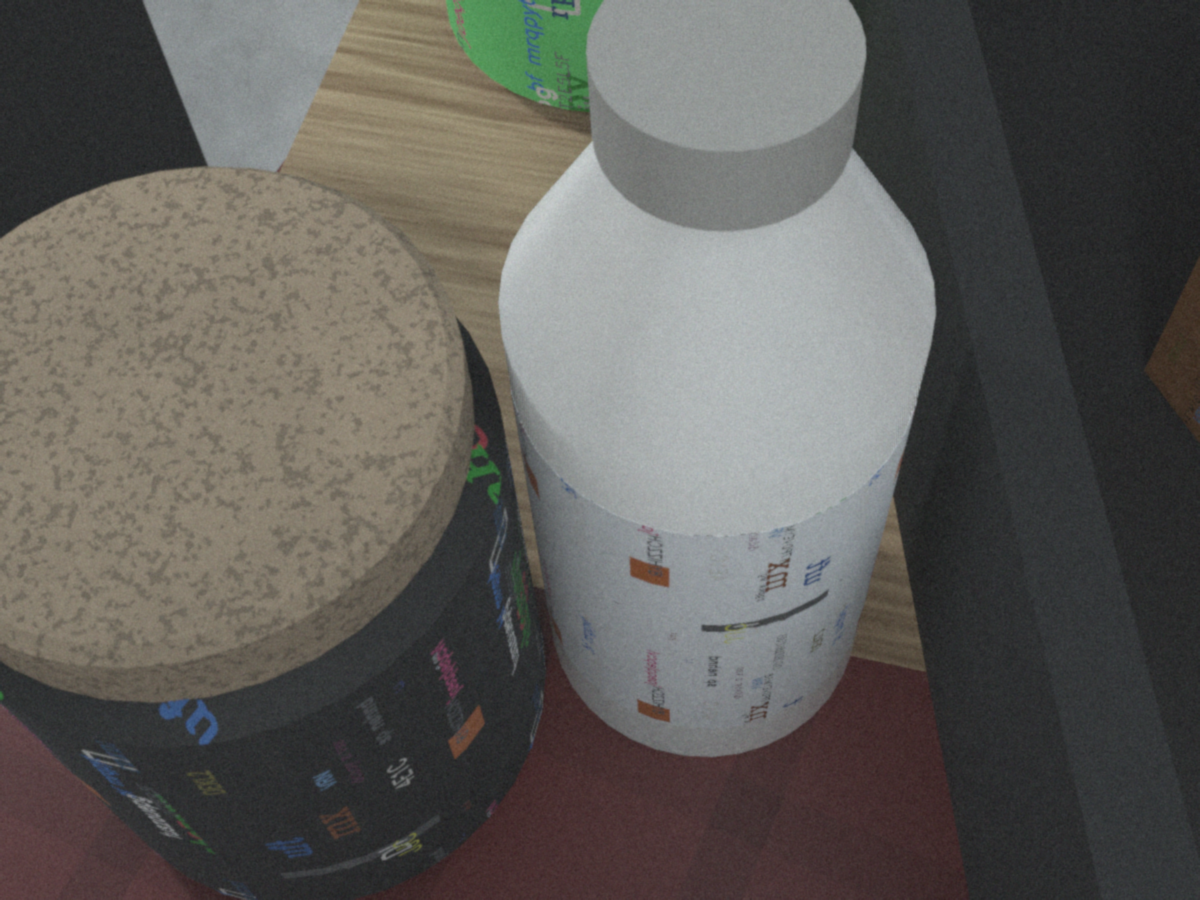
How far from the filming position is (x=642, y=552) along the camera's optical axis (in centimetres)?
20.8

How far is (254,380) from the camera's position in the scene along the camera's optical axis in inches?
7.60

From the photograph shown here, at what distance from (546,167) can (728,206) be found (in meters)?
0.189

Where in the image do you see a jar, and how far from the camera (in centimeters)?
(259, 533), 18.2 centimeters

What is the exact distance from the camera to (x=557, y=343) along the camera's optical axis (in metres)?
0.189

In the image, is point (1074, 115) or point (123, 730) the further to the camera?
point (1074, 115)

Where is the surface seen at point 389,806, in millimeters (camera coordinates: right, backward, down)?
(-32, -229, 54)

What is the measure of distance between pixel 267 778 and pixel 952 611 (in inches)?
4.62

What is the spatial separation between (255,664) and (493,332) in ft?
0.500

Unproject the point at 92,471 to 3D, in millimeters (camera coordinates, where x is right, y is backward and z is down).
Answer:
(-62, -187, 3)

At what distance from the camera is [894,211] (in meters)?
0.194

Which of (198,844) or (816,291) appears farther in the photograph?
(198,844)

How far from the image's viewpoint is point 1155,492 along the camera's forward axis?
0.295 metres

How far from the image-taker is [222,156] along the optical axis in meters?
1.399

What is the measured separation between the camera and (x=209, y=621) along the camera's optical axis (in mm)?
176

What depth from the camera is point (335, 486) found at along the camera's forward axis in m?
0.185

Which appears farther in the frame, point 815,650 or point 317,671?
point 815,650

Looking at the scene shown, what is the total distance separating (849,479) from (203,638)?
8.3 cm
